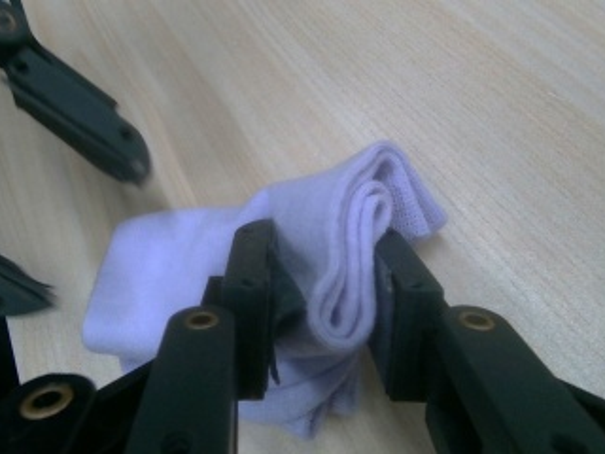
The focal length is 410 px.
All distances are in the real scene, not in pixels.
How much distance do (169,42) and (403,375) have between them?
0.527 ft

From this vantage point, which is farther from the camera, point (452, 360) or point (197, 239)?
point (197, 239)

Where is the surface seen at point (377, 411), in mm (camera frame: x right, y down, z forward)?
(18, 46, 103)

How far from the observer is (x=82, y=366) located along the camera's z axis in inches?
5.15

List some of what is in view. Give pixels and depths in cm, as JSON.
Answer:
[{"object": "sock", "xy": [320, 256], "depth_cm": 8.0}]

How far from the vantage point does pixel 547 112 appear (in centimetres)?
12.1

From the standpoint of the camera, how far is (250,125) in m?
0.14

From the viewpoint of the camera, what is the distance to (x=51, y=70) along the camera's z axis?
101 mm

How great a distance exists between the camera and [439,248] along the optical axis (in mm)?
115

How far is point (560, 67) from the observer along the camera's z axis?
124 mm

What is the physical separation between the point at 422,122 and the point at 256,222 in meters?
0.07

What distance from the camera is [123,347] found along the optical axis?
89 millimetres

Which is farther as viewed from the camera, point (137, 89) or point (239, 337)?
point (137, 89)

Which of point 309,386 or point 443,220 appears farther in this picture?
point 443,220

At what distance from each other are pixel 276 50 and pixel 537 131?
0.09m

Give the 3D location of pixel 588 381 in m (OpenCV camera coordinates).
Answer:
(0.065, 0.035, 0.098)

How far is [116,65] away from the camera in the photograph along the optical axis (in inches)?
6.85

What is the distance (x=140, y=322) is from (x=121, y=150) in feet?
0.14
